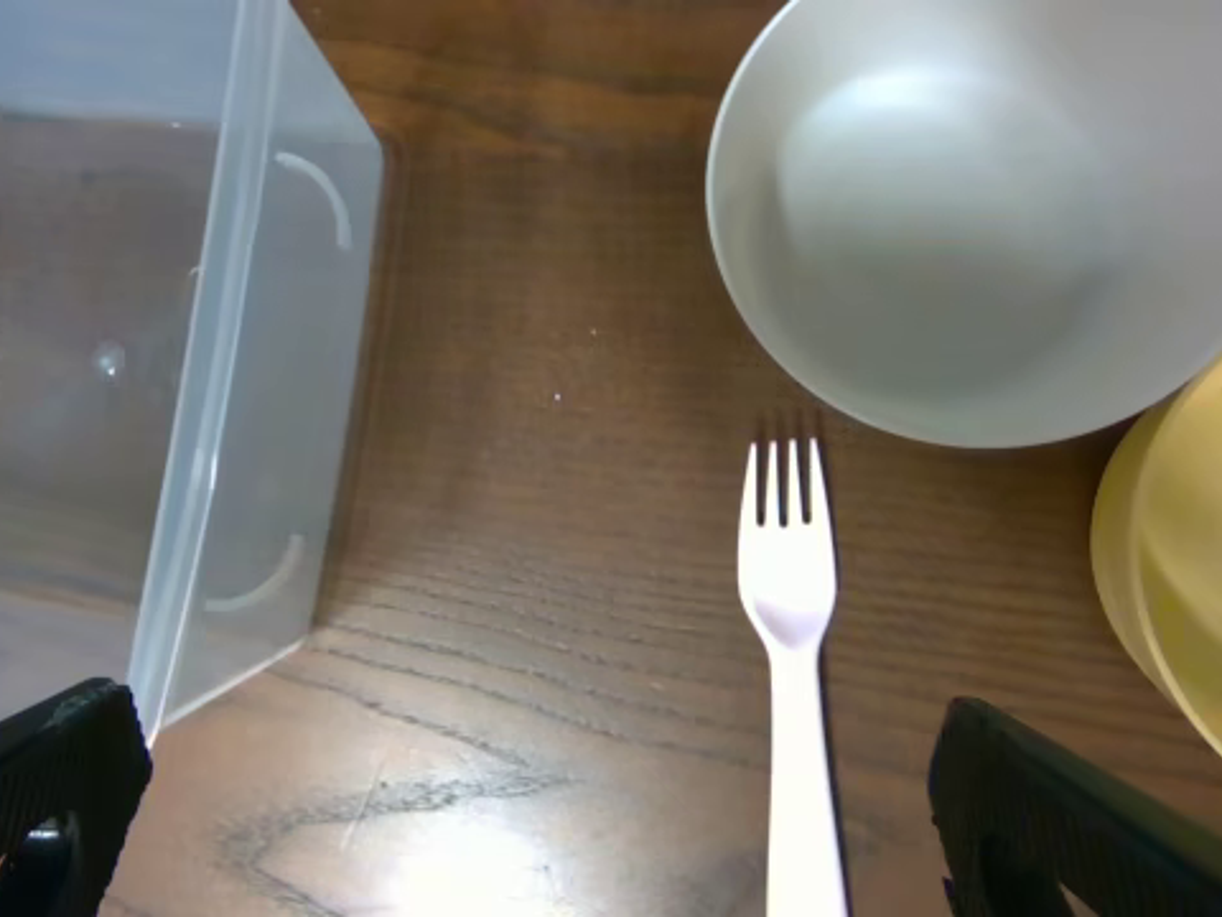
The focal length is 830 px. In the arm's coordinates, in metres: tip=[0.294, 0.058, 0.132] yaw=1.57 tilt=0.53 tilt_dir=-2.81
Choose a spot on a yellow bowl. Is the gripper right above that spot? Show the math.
Yellow bowl: pixel (1220, 513)
Where the gripper would land: (620, 613)
Error right in the picture: about 0.153 m
Error up in the picture: about 0.030 m
Picture right, in the arm's axes = (cos(yaw), sin(yaw)) = (cos(1.57), sin(1.57)) = (0.001, 1.000)
Picture up, in the arm's axes = (-sin(yaw), cos(yaw)) = (-1.000, 0.001)
Move = error right * picture right + error up * picture up = 0.153 * (0.001, 1.000) + 0.030 * (-1.000, 0.001) = (-0.030, 0.153) m
Goal = tip + move = (0.294, 0.058) + (-0.030, 0.153) = (0.264, 0.211) m
Distance to move = sqrt((-0.030)^2 + 0.153^2) = 0.156 m
Lined up (within 0.02 m)? 0.156 >= 0.02, so no
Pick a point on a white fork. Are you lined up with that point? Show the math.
White fork: pixel (782, 569)
Where the gripper would land: (620, 613)
Error right in the picture: about 0.045 m
Error up in the picture: about 0.014 m
Picture right, in the arm's axes = (cos(yaw), sin(yaw)) = (cos(1.57), sin(1.57)) = (0.001, 1.000)
Picture up, in the arm's axes = (-sin(yaw), cos(yaw)) = (-1.000, 0.001)
Move = error right * picture right + error up * picture up = 0.045 * (0.001, 1.000) + 0.014 * (-1.000, 0.001) = (-0.014, 0.045) m
Goal = tip + move = (0.294, 0.058) + (-0.014, 0.045) = (0.280, 0.103) m
Distance to move = sqrt((-0.014)^2 + 0.045^2) = 0.047 m
Lined up (within 0.02 m)? 0.047 >= 0.02, so no
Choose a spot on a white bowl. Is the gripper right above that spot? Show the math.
White bowl: pixel (1004, 166)
Where the gripper would land: (620, 613)
Error right in the picture: about 0.104 m
Error up in the picture: about 0.123 m
Picture right, in the arm's axes = (cos(yaw), sin(yaw)) = (cos(1.57), sin(1.57)) = (0.001, 1.000)
Picture up, in the arm's axes = (-sin(yaw), cos(yaw)) = (-1.000, 0.001)
Move = error right * picture right + error up * picture up = 0.104 * (0.001, 1.000) + 0.123 * (-1.000, 0.001) = (-0.123, 0.104) m
Goal = tip + move = (0.294, 0.058) + (-0.123, 0.104) = (0.171, 0.162) m
Distance to move = sqrt((-0.123)^2 + 0.104^2) = 0.161 m
Lined up (within 0.02 m)? 0.161 >= 0.02, so no
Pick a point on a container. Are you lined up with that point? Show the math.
Container: pixel (49, 245)
Where the gripper would land: (620, 613)
Error right in the picture: about -0.189 m
Error up in the picture: about 0.116 m
Picture right, in the arm's axes = (cos(yaw), sin(yaw)) = (cos(1.57), sin(1.57)) = (0.001, 1.000)
Picture up, in the arm's axes = (-sin(yaw), cos(yaw)) = (-1.000, 0.001)
Move = error right * picture right + error up * picture up = -0.189 * (0.001, 1.000) + 0.116 * (-1.000, 0.001) = (-0.116, -0.189) m
Goal = tip + move = (0.294, 0.058) + (-0.116, -0.189) = (0.178, -0.131) m
Distance to move = sqrt((-0.116)^2 + (-0.189)^2) = 0.222 m
Lined up (within 0.02 m)? 0.222 >= 0.02, so no
